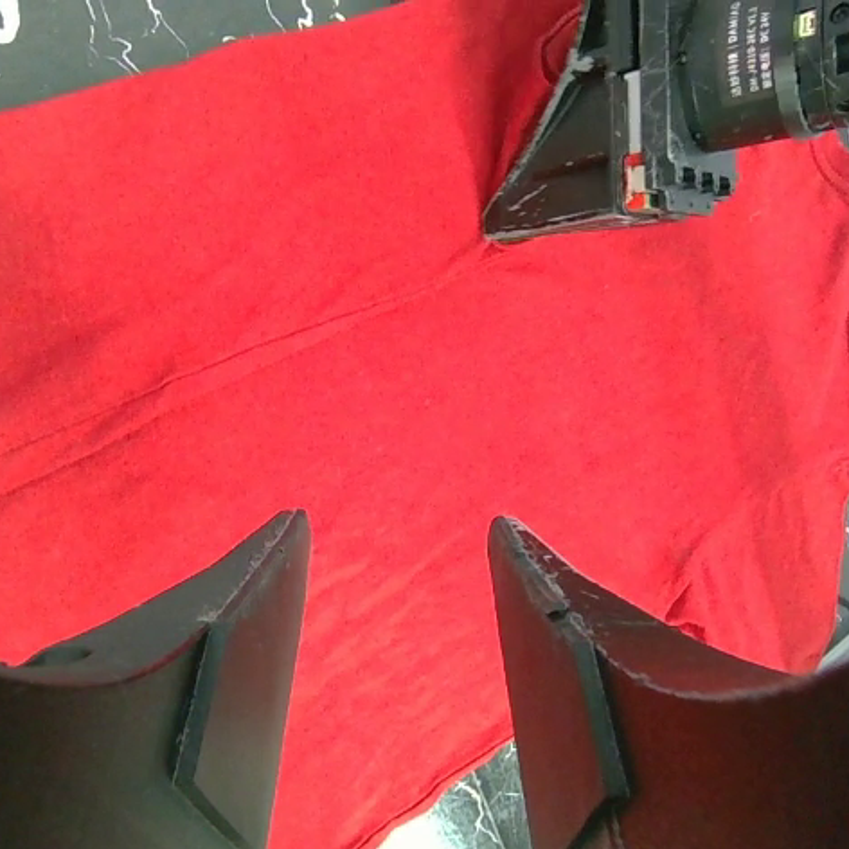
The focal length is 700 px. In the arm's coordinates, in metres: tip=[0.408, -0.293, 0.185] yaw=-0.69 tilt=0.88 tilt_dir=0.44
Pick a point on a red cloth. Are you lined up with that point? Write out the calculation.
Red cloth: at (150, 313)
Spot straight below the gripper: (221, 450)
Gap right in the image ≈ -0.028 m
Gap up in the image ≈ 0.056 m
Image right, in the arm's axes = (cos(yaw), sin(yaw)) = (cos(-0.69), sin(-0.69)) = (0.771, -0.637)
Image up, in the arm's axes = (-sin(yaw), cos(yaw)) = (0.637, 0.771)
Move = gap right × image right + gap up × image up = -0.028 × (0.771, -0.637) + 0.056 × (0.637, 0.771) = (0.014, 0.061) m
Target = tip + move = (0.408, -0.293) + (0.014, 0.061) = (0.422, -0.232) m
Distance to move = √(0.014² + 0.061²) = 0.063 m
Lined up (within 0.02 m)? 0.063 ≥ 0.02, so no
